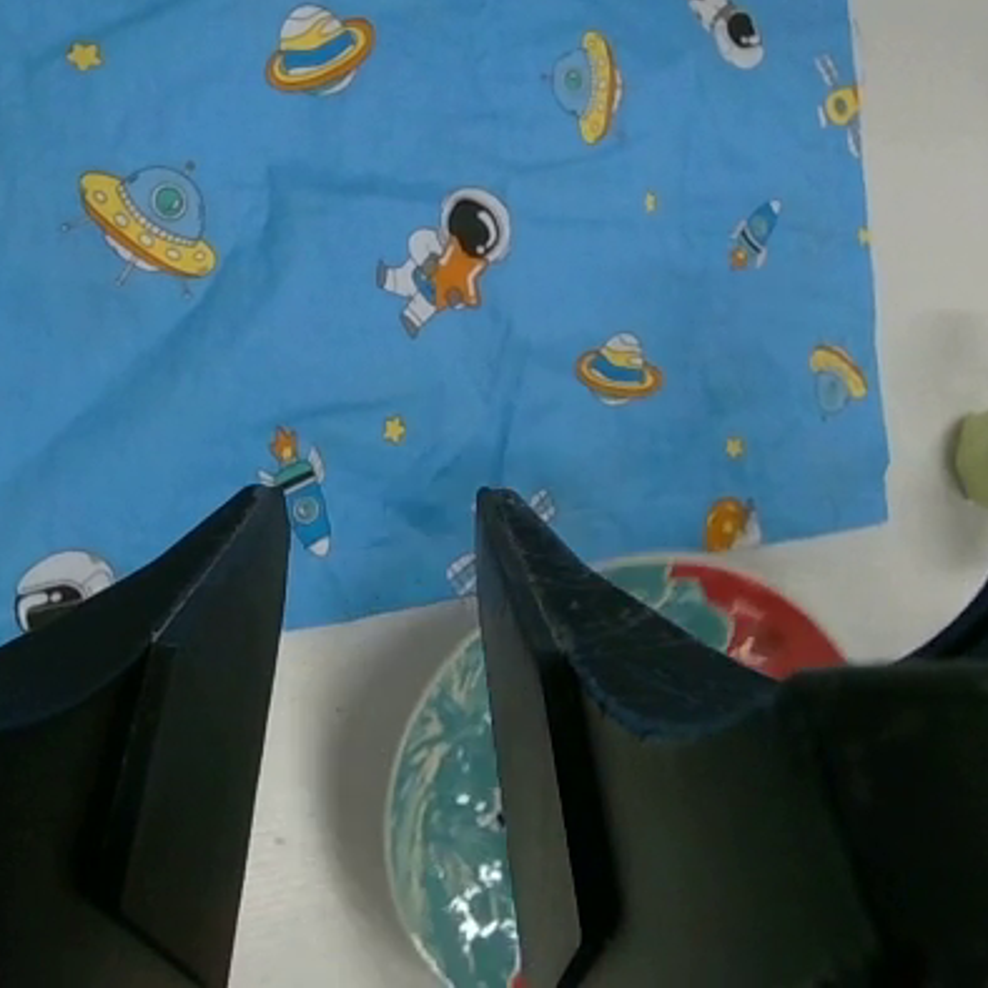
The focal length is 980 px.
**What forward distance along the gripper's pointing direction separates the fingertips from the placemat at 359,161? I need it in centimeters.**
Roughly 26 centimeters.

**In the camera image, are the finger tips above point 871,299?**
No.

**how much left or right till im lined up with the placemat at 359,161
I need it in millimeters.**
Left by 16 millimeters.

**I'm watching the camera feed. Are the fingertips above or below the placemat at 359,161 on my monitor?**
Below.

